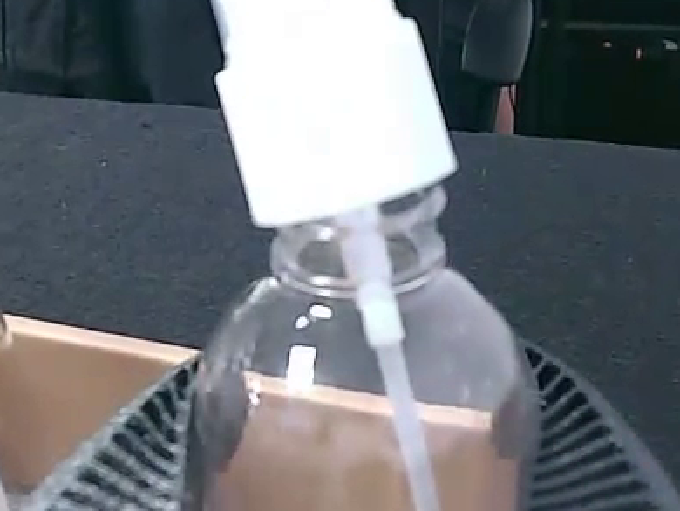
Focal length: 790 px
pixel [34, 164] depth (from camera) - 0.325 m
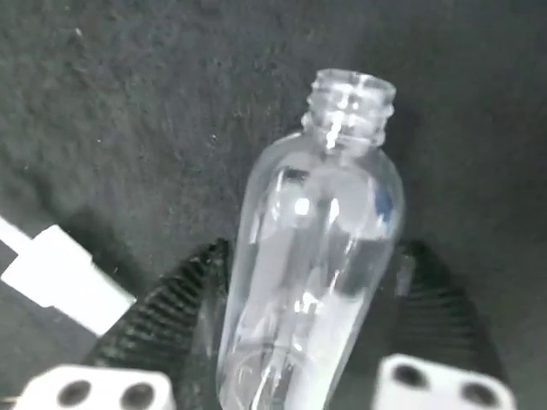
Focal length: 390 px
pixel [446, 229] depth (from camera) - 0.130 m
